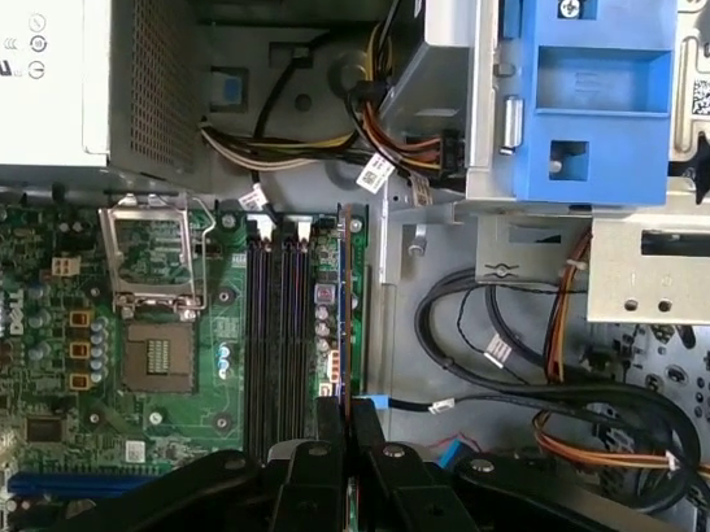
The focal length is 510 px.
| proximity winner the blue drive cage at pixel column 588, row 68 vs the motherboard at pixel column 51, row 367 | blue drive cage |
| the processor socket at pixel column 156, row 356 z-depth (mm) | 299 |
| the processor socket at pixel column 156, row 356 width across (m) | 0.039 |
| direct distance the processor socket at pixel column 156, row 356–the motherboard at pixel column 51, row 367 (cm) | 6.3 |
